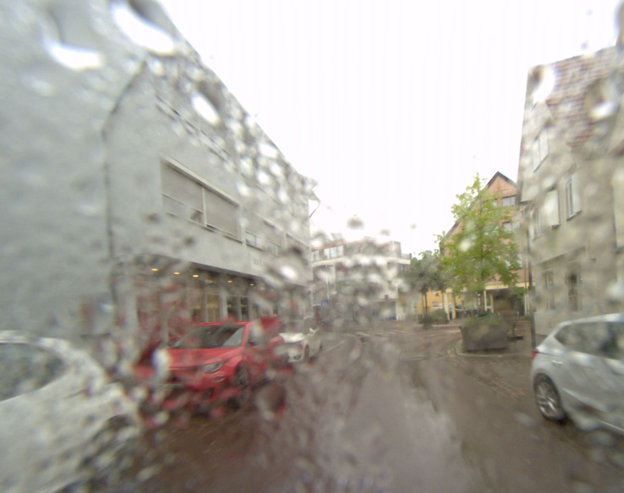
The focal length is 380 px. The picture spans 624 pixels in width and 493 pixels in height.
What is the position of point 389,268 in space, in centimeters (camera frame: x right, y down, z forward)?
(1226, 350, 5881)

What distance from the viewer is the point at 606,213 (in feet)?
38.4

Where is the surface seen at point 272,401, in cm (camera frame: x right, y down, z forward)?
(-81, 313, 739)

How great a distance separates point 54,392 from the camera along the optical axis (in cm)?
340

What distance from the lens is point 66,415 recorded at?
10.7ft

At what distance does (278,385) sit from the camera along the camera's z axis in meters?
8.67

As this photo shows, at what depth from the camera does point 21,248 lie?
1105cm

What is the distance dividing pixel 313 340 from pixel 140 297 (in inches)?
217

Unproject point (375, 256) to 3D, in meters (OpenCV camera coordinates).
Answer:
(9.52, 1.52, 56.07)

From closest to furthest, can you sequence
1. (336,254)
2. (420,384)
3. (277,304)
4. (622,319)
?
(420,384) → (622,319) → (277,304) → (336,254)

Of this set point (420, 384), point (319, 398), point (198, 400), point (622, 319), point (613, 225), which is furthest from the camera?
point (613, 225)

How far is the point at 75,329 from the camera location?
1016 cm

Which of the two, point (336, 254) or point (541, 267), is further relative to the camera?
point (336, 254)

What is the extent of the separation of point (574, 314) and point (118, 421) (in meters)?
15.6

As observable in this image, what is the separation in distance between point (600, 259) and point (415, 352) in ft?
24.2

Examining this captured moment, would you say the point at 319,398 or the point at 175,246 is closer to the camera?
the point at 319,398

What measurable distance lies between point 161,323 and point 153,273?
1498 millimetres

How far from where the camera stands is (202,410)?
5.71 metres

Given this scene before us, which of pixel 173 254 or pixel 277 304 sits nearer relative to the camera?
pixel 173 254

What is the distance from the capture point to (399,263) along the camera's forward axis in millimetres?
60527

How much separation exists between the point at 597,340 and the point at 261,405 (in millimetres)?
5760

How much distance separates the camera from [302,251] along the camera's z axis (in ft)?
76.9

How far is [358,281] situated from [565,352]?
45938 mm
